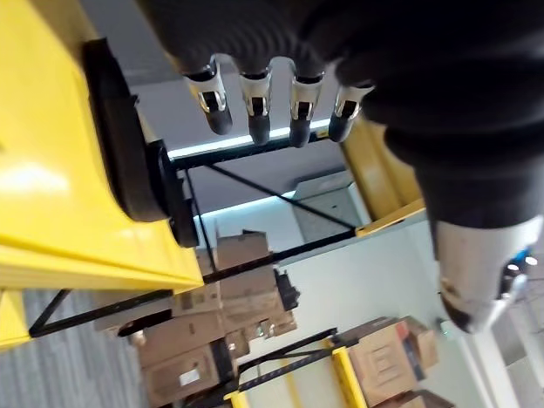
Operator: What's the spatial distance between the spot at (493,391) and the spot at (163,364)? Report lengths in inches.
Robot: ~95.5in.
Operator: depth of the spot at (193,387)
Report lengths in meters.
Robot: ~1.382m.
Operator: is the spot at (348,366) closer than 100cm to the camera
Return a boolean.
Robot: False
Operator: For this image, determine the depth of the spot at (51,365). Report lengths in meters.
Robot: ~0.853m.
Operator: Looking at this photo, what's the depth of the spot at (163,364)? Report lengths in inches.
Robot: ~54.6in.
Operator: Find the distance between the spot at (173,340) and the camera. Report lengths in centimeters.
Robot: ~142.6cm.
